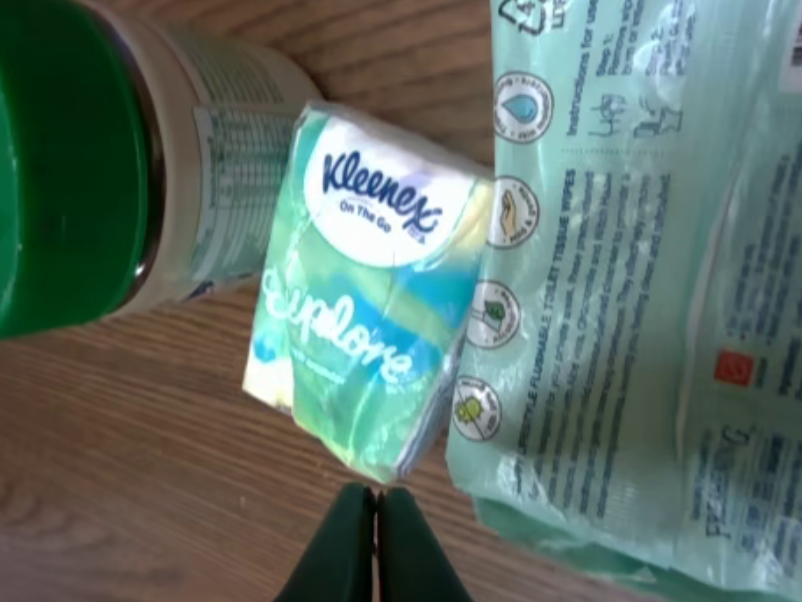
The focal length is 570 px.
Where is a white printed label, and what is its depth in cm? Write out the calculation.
Location: (383, 199)
Edges: (353, 258), (402, 149)
Size in the image = sqrt((402 - 353)^2 + (258 - 149)^2) = 120 px
True size ≈ 2.5 cm
Depth = focal length * true size / size in the image = 570 * 2.5 / 120 = 11.9 cm
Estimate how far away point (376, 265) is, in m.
0.119
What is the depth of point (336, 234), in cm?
12.3
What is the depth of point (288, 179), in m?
0.129
